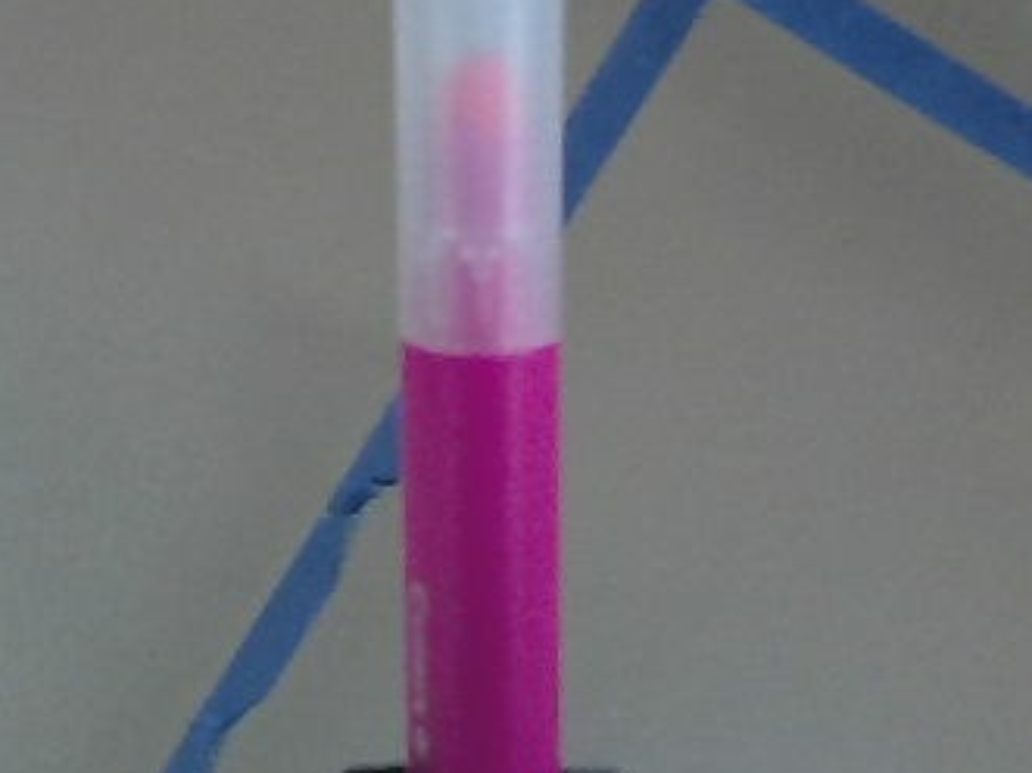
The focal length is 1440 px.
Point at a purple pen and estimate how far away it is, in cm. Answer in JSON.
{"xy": [475, 14], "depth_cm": 13.4}
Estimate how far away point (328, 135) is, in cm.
23.3
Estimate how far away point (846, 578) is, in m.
0.268
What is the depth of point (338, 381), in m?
0.248
